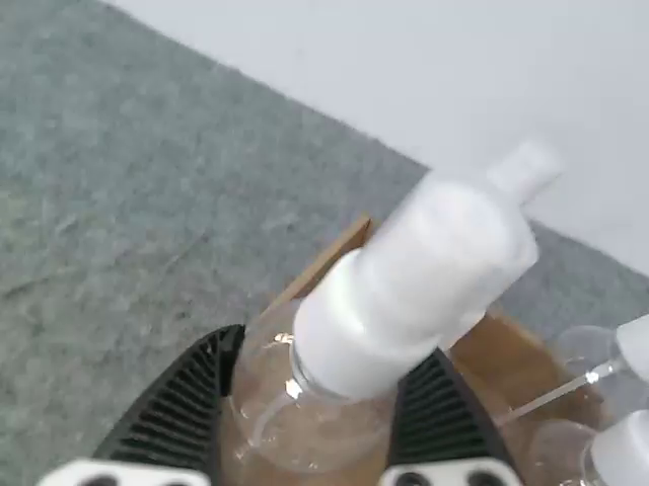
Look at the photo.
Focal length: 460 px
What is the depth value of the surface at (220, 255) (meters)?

0.327 m, roughly.

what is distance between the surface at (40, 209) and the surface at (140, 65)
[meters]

Straight line: 0.179 m.

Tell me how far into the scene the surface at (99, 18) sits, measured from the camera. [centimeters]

Roughly 43.7 cm from the viewpoint.

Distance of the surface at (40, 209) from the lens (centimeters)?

30.5 cm or so.

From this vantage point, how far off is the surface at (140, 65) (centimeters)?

41.6 cm, roughly.

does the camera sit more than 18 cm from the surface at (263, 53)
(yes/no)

yes

